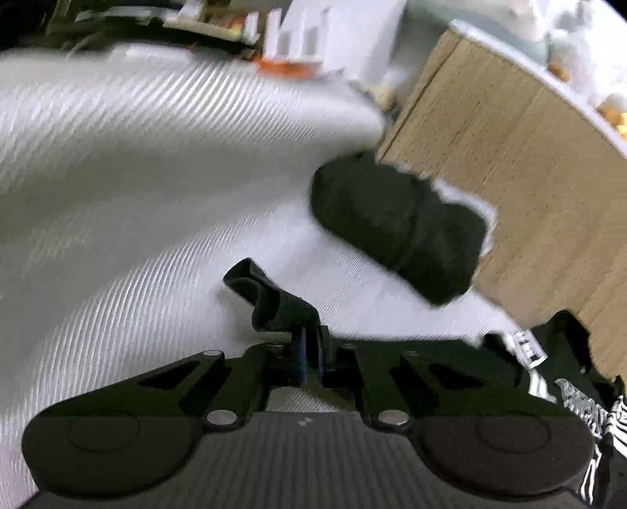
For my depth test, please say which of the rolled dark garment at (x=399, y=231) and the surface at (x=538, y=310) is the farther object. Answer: the surface at (x=538, y=310)
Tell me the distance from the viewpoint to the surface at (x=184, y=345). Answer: 18.5 cm
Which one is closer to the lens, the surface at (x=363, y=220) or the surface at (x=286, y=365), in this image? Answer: the surface at (x=286, y=365)
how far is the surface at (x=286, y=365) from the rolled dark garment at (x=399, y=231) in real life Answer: 28.4 cm
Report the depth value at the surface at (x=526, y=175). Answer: 37.1 cm
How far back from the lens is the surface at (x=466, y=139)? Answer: 40.2 cm
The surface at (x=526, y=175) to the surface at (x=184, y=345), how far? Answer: 51.5 cm
